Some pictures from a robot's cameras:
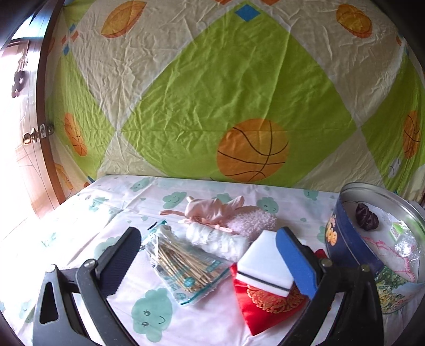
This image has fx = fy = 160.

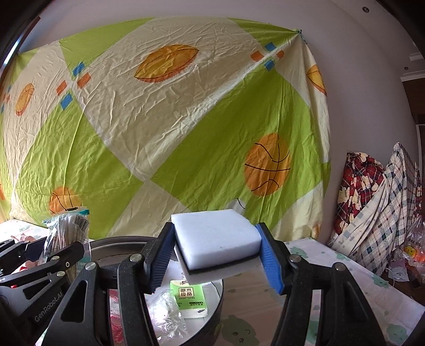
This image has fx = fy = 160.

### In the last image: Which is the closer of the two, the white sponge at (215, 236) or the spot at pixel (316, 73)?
Of the two, the white sponge at (215, 236) and the spot at pixel (316, 73), the one nearest the camera is the white sponge at (215, 236).

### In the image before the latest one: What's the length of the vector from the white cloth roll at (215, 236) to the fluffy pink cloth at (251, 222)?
The direct distance between the white cloth roll at (215, 236) and the fluffy pink cloth at (251, 222) works out to 5.5cm.

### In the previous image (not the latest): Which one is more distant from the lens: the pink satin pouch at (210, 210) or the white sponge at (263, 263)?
Out of the pink satin pouch at (210, 210) and the white sponge at (263, 263), the one further from the camera is the pink satin pouch.

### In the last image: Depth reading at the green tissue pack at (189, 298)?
The camera's distance to the green tissue pack at (189, 298) comes out to 18.5cm.

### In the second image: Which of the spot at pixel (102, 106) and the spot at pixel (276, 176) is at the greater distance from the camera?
Of the spot at pixel (102, 106) and the spot at pixel (276, 176), the camera is farther from the spot at pixel (276, 176).

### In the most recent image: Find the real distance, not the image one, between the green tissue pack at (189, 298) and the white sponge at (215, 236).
The distance of the green tissue pack at (189, 298) from the white sponge at (215, 236) is about 15.3cm.

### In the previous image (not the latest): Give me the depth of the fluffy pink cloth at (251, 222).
The distance from the camera to the fluffy pink cloth at (251, 222) is 20.9cm.

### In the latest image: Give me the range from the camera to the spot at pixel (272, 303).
The range from the camera to the spot at pixel (272, 303) is 20.6cm.

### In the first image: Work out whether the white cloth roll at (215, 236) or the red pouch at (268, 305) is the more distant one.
In terms of distance to the camera, between the white cloth roll at (215, 236) and the red pouch at (268, 305) the larger belongs to the white cloth roll.

